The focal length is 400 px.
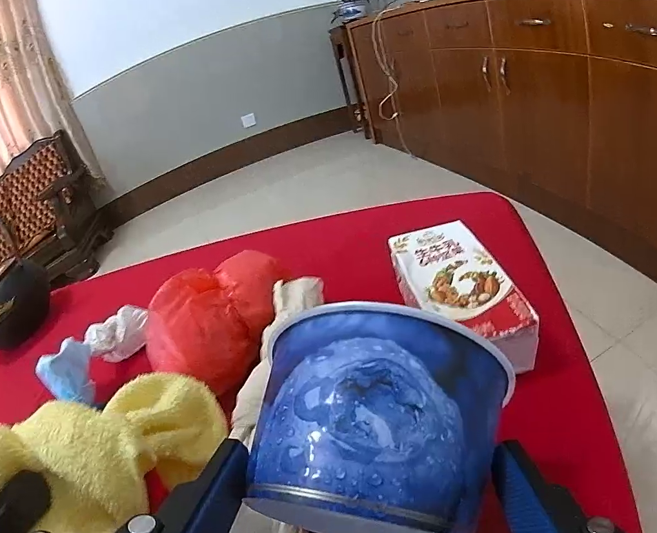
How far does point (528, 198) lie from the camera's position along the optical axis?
1.210m

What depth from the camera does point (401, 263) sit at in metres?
0.230

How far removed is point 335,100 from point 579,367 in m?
2.768

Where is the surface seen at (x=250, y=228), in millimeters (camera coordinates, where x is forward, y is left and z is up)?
(1684, 333, 169)

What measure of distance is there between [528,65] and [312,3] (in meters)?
1.893

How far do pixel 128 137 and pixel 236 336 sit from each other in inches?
103.75

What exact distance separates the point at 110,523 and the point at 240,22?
275.0 cm

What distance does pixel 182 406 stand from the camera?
0.489 feet

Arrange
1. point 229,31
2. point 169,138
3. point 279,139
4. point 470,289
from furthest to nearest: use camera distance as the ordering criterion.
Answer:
point 279,139 > point 169,138 > point 229,31 > point 470,289

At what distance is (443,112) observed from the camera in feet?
4.922

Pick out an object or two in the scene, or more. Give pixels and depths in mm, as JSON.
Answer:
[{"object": "yellow towel", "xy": [107, 451], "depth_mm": 112}, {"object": "flat red-and-white carton", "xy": [462, 290], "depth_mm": 196}, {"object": "beige crumpled rag", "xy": [248, 410], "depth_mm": 163}, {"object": "blue paper cup", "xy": [372, 412], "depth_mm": 84}, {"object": "red plastic bag", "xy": [210, 329], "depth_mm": 217}]

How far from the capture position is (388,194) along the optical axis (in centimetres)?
159.0

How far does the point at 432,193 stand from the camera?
4.873ft

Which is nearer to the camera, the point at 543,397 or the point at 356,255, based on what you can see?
the point at 543,397

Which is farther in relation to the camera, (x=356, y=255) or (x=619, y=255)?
(x=619, y=255)

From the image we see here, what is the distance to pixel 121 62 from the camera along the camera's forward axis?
6.778 feet

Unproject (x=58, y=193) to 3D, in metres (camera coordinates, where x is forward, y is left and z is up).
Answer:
(1.852, 1.529, 0.490)

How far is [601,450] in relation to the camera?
0.128m
